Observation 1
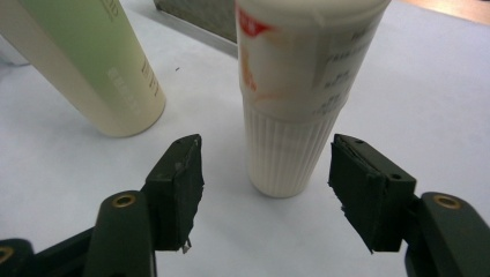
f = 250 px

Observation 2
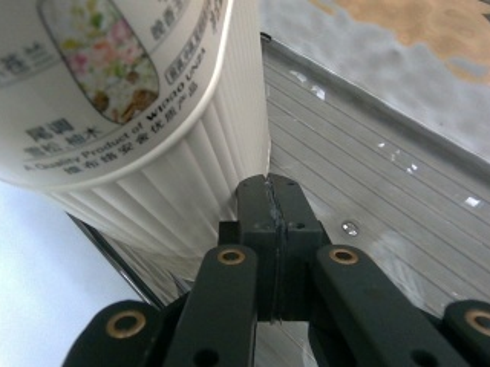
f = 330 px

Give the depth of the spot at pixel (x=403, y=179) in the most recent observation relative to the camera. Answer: about 17.3cm
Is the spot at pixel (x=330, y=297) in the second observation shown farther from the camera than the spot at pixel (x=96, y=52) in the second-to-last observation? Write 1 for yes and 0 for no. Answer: 0
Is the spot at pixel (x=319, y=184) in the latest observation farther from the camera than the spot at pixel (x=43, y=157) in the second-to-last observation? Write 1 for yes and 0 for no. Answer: 0
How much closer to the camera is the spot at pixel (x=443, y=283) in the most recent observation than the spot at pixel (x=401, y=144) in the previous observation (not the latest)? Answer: 8.5cm
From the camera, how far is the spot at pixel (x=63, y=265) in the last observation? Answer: about 17.3cm
